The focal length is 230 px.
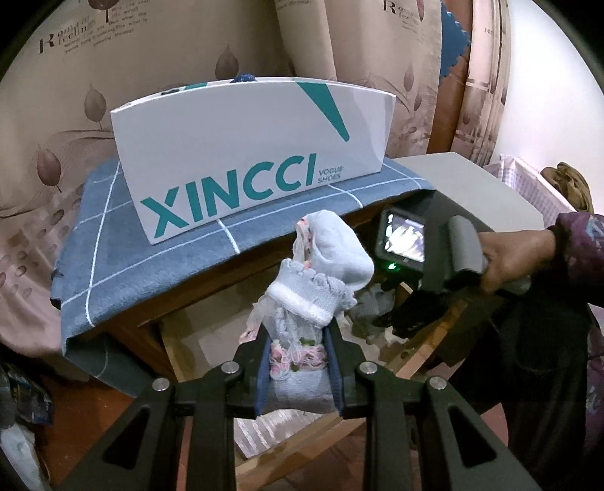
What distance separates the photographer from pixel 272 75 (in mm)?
413

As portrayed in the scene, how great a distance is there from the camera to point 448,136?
3.739 ft

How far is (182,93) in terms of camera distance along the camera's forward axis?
105 mm

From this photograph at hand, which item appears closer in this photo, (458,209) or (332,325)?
(332,325)

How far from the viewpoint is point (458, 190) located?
0.363 meters

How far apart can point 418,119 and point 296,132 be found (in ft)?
2.297

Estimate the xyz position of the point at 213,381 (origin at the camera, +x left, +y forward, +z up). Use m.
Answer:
(0.029, 0.069, -0.042)

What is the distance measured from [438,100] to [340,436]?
160.1 cm

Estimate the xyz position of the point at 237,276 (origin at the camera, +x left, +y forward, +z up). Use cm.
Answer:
(6.5, 24.3, -1.6)

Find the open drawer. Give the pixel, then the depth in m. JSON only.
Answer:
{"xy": [210, 339], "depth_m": 0.337}

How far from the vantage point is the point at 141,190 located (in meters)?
0.134

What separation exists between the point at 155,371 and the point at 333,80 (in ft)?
1.881

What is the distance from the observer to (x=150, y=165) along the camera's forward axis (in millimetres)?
127

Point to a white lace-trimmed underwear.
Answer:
[317, 287]

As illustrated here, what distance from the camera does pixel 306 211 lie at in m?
0.196

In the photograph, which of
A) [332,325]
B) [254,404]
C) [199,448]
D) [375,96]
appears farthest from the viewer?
[375,96]

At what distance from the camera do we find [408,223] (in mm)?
217

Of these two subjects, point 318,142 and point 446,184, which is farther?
point 446,184

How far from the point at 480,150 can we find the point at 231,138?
166.7 cm
